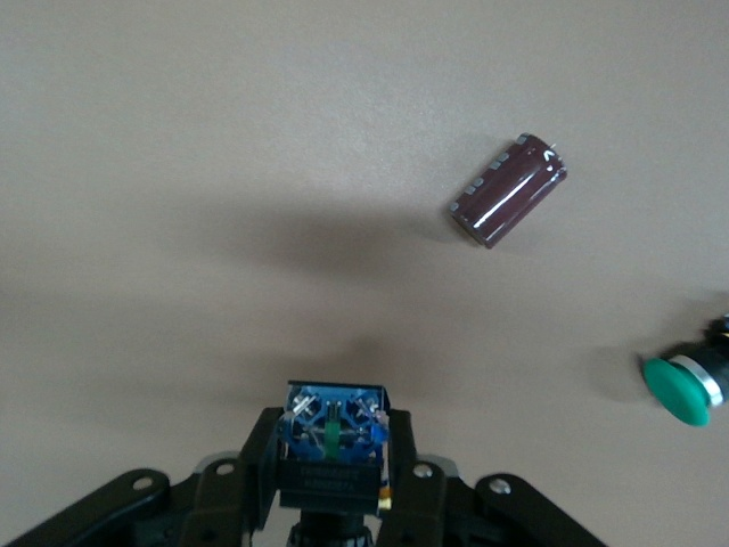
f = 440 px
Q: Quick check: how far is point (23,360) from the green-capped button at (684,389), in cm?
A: Roughly 36.1 centimetres in a straight line.
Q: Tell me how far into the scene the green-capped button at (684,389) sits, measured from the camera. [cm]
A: About 22.3 centimetres from the camera.
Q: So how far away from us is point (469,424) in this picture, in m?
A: The camera is 0.255 metres from point (469,424).
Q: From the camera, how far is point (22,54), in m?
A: Approximately 0.220 metres.
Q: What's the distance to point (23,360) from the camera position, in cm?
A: It's roughly 25.1 centimetres from the lens.
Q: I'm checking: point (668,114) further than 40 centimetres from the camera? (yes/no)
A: No.
